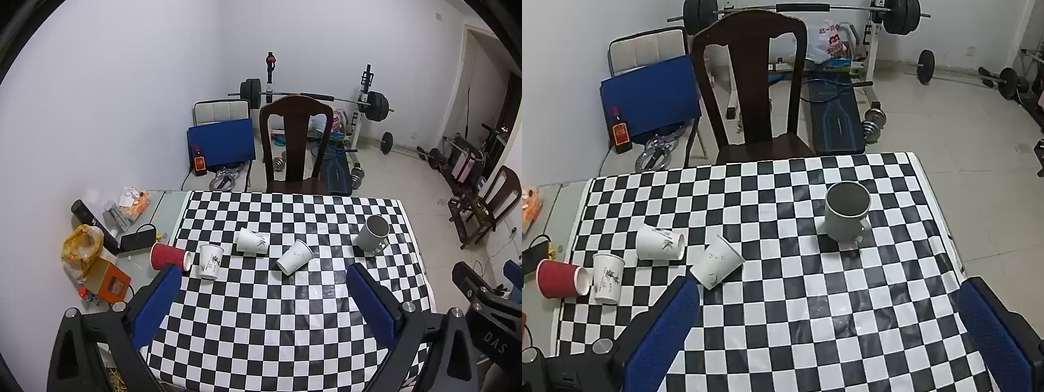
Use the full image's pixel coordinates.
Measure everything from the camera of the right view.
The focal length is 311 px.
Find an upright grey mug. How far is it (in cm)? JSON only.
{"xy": [847, 218], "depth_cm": 51.8}
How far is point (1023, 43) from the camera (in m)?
2.181
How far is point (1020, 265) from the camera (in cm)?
134.2
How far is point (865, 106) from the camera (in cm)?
198.1
